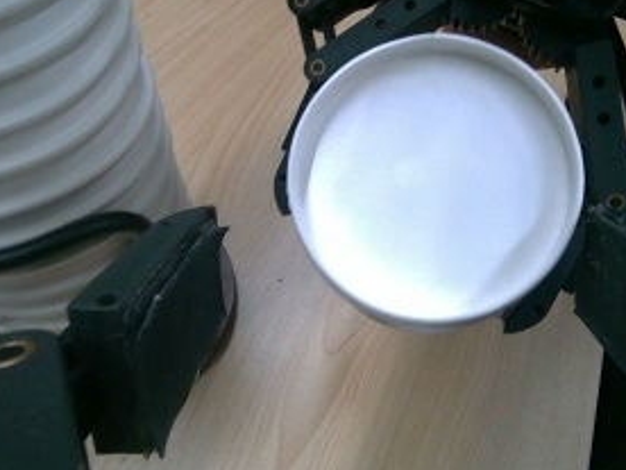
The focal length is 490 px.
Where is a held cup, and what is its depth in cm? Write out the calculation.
Location: (436, 178)
Edges: (332, 76), (539, 283)
Apparent span = √((539 − 332)² + (283 − 76)²) = 293 px
Real span ≈ 6.1 cm
Distance = focal length × real span / apparent span = 490 × 6.1 / 293 = 10.2 cm
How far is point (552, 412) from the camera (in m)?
0.24
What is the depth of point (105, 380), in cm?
6.8
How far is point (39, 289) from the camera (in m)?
0.15
